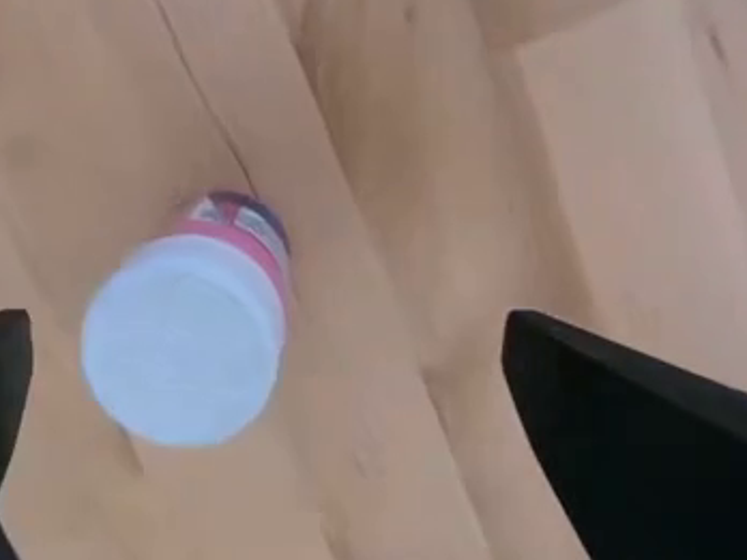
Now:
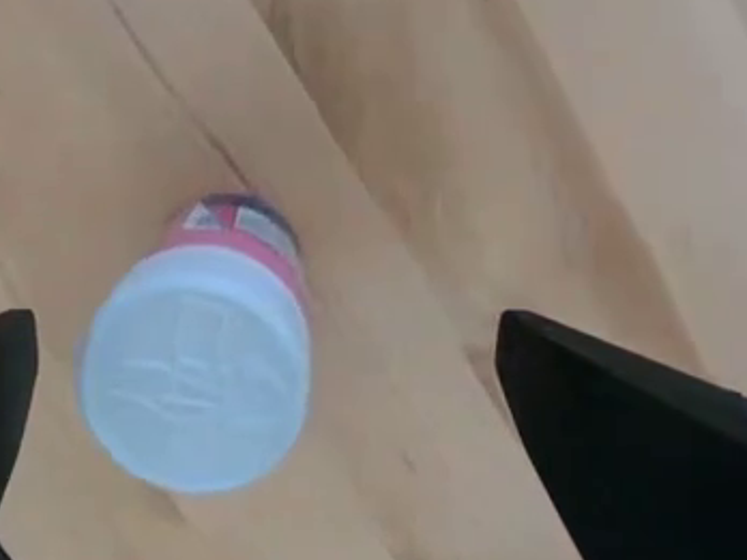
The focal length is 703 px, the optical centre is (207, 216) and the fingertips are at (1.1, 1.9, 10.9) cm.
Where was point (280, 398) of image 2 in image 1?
[251, 377]
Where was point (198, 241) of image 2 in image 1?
[201, 232]
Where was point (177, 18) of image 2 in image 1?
[214, 27]
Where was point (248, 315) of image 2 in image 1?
[235, 303]
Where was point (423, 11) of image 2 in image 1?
[435, 59]
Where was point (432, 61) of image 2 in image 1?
[435, 104]
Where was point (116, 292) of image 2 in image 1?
[121, 267]
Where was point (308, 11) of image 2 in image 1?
[332, 42]
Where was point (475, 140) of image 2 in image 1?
[461, 180]
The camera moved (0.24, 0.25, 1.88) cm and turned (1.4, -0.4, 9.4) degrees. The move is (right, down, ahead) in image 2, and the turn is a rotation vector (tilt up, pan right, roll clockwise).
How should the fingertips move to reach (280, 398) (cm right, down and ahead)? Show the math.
Match in image 1: (251, 377)
Lens distortion: small
Corrected for the turn = (251, 377) rotated by (-1.4, 0.4, -9.4) degrees = (283, 385)
Shift in y = 385 - 398 = -13 px
Pixels from centre = 385 - 216 = 169 px
Depth = (focal length × move down - pixels from centre × move ahead) / shift = (703 × 0.25 - 169 × 1.88) / (-13) = (175.75 - 317.72) / (-13) = -141.97 / (-13) = 10.9 cm
Right of the camera = (x - centre x) × depth / focal length = (280 - 207) × 10.9 / 703 = 1.1 cm
Down from the camera = (y - centre y) × depth / focal length = (398 - 216) × 10.9 / 703 = 2.8 cm
From the fingertips = (right, down, depth) - fingertips = (1.1, 2.8, 10.9) - (1.1, 1.9, 10.9) = (0.0, 0.9, 0.0) cm
If I closed now, would that point be between the fingertips? yes
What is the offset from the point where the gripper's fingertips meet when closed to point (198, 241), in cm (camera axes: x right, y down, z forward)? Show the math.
Match in image 1: (201, 232)
Lens distortion: small
Corrected for the turn = (201, 232) rotated by (-1.4, 0.4, -9.4) degrees = (210, 249)
Shift in x = 210 - 198 = 12 px
Pixels from centre = 210 - 207 = 3 px
Depth = (focal length × move right - pixels from centre × move ahead) / shift = (703 × 0.24 - 3 × 1.88) / 12 = (168.72 - 5.64) / 12 = 163.08 / 12 = 13.6 cm
Right of the camera = (x - centre x) × depth / focal length = (198 - 207) × 13.6 / 703 = -0.2 cm
Down from the camera = (y - centre y) × depth / focal length = (241 - 216) × 13.6 / 703 = 0.5 cm
From the fingertips = (right, down, depth) - fingertips = (-0.2, 0.5, 13.6) - (1.1, 1.9, 10.9) = (-1.3, -1.4, 2.7) cm
If I closed now, would that point be between the fingertips? no
